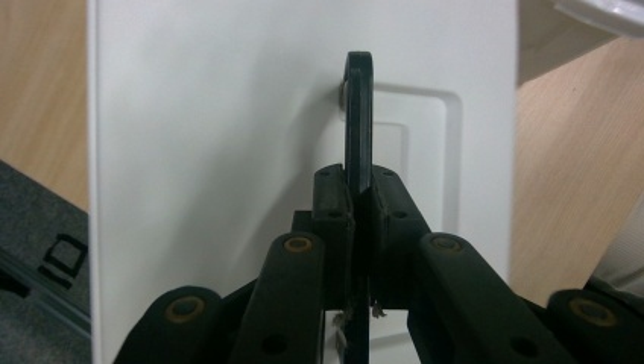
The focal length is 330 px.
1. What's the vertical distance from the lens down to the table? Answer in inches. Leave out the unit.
11.3
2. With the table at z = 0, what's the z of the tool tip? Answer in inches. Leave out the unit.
6.8
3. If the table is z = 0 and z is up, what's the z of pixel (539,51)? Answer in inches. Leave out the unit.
2.0
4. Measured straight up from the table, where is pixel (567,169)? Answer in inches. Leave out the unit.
0.0
